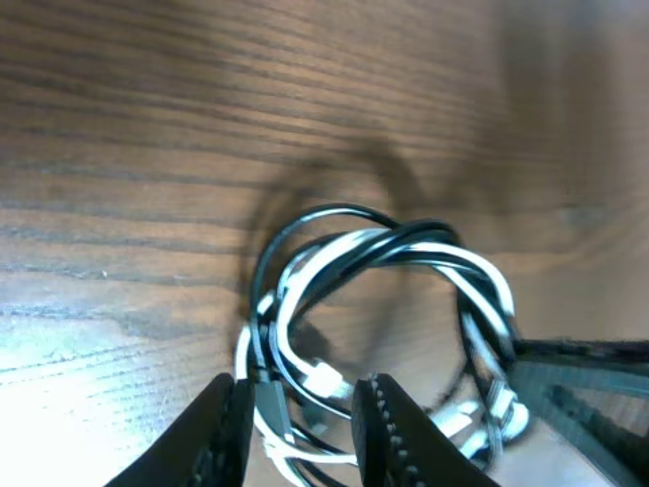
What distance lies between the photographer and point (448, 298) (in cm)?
27.8

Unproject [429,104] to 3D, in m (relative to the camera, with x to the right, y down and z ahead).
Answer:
(0.056, -0.075, 0.239)

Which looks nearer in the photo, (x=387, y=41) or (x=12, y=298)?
(x=12, y=298)

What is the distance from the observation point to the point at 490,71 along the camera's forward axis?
10.41 inches

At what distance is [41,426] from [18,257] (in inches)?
2.43

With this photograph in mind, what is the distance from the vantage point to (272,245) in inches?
7.49

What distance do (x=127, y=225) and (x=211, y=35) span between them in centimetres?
7.8

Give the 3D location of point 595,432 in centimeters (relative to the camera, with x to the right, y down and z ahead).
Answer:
(9.9, 6.9, 16.3)

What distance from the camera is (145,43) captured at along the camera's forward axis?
5.91 inches

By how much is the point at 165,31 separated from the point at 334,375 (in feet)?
0.507

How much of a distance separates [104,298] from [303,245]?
0.276 ft

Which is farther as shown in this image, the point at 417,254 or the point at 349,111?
the point at 349,111

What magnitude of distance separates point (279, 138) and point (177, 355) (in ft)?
0.327

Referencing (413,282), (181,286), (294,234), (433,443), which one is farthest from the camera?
(413,282)

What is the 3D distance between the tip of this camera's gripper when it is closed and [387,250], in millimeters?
85

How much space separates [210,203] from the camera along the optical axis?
0.572ft

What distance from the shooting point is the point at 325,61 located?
0.196 metres

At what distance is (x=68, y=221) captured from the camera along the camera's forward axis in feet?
0.476

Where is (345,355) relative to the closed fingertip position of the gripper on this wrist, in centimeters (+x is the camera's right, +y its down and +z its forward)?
(1.6, 2.5, 13.8)

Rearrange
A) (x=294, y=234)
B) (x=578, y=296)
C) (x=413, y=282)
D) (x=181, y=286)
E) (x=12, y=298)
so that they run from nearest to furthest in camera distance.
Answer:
(x=12, y=298), (x=181, y=286), (x=294, y=234), (x=413, y=282), (x=578, y=296)

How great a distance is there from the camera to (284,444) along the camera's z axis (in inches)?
7.37

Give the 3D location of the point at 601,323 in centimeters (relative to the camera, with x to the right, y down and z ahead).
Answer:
(26.2, 7.6, 42.6)

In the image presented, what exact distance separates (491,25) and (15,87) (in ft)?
0.804

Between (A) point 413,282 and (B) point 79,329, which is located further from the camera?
(A) point 413,282

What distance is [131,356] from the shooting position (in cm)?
16.6

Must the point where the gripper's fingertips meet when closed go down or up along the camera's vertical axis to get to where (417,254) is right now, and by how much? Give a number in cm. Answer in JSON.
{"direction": "up", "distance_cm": 2.9}

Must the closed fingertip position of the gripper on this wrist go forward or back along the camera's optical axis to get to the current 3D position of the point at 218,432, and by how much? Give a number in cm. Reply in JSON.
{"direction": "back", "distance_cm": 2.0}
